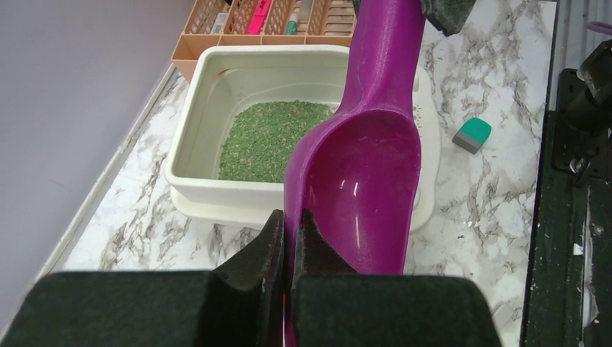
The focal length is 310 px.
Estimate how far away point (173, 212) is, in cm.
54.5
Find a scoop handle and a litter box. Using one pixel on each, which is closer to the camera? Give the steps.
Scoop handle: pixel (387, 35), depth ≈ 11.3 cm
Litter box: pixel (247, 75), depth ≈ 55.5 cm
Depths: 11.3 < 55.5
Closer: scoop handle
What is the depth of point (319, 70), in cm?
52.3
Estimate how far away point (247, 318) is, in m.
0.051
